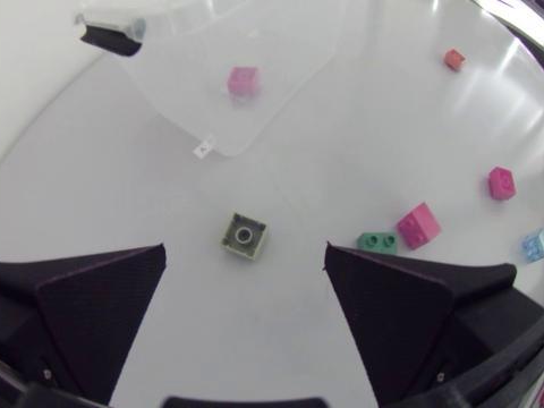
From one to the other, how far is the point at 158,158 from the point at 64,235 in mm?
156

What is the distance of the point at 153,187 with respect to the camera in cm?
25.2

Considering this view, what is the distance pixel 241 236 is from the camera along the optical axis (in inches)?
8.43

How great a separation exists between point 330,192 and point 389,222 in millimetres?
65

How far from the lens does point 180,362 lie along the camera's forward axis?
18.6cm

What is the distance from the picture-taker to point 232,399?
0.17 metres

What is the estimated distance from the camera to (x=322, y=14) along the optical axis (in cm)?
21.6

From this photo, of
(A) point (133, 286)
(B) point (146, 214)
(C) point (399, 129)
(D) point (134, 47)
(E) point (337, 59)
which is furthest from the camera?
(E) point (337, 59)

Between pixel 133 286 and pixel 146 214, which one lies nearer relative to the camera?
pixel 133 286

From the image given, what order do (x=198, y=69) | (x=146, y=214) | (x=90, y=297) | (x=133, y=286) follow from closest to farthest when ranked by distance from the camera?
(x=90, y=297)
(x=133, y=286)
(x=198, y=69)
(x=146, y=214)

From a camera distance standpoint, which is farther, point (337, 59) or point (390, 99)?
point (337, 59)

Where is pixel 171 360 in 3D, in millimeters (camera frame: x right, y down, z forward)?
(-85, 143, 187)

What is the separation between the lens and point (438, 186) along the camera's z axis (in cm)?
23.6

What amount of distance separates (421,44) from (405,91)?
0.16 m

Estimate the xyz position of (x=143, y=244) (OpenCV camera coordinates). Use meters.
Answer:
(-0.126, 0.042, 0.229)

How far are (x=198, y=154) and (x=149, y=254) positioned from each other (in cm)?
19.5

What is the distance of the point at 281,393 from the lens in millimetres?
174

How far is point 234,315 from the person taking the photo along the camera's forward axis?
203mm

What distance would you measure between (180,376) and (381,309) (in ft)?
0.66

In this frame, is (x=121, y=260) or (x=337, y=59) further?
(x=337, y=59)

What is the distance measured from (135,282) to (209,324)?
14.7 cm

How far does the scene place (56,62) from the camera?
30.3 cm

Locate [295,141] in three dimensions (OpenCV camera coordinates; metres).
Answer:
(0.025, -0.066, 0.264)
